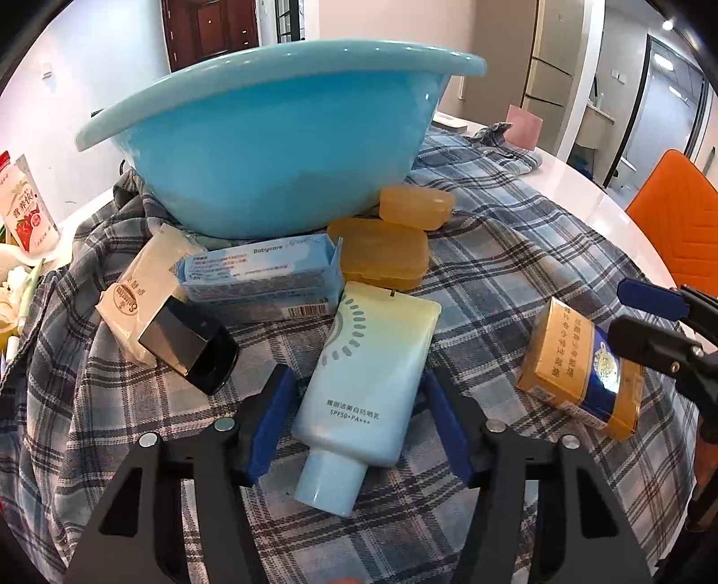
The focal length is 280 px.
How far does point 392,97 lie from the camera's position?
98mm

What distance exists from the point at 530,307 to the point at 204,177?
0.20 meters

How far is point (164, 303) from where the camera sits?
0.11 metres

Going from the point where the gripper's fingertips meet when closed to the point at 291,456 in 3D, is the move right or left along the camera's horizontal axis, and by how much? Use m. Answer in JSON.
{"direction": "left", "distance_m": 0.028}

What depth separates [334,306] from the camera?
13.9 centimetres

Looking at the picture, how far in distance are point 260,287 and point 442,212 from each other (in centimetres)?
12.5

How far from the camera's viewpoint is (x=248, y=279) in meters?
0.11

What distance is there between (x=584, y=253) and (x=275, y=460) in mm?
278

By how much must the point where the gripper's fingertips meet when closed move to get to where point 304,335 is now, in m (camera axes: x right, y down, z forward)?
(-0.027, -0.017, 0.007)

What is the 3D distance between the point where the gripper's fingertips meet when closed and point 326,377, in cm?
2.6

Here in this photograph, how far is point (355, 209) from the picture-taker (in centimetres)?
16.5

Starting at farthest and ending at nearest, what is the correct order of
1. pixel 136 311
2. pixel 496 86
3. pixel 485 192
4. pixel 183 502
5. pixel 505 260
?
pixel 496 86 → pixel 485 192 → pixel 505 260 → pixel 136 311 → pixel 183 502

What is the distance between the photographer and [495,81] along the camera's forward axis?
1077mm

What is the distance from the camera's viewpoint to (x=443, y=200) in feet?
0.57

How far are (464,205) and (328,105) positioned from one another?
0.15 meters

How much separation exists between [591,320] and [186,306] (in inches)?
9.43

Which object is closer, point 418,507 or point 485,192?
point 418,507

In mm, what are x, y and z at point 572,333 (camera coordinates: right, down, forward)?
(111, 17, 110)

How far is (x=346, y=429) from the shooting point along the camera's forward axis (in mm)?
94

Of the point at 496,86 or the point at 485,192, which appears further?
the point at 496,86

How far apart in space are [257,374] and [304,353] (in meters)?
0.03

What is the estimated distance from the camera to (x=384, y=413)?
0.325 ft

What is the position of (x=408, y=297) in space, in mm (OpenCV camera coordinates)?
(26, -2, 140)

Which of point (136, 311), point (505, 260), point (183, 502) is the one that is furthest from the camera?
point (505, 260)

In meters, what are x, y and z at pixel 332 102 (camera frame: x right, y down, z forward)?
(-0.010, -0.078, 0.088)

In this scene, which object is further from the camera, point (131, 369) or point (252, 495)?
point (131, 369)

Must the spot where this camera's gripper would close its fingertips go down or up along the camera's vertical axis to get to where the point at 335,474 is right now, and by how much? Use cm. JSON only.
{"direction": "down", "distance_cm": 2.9}
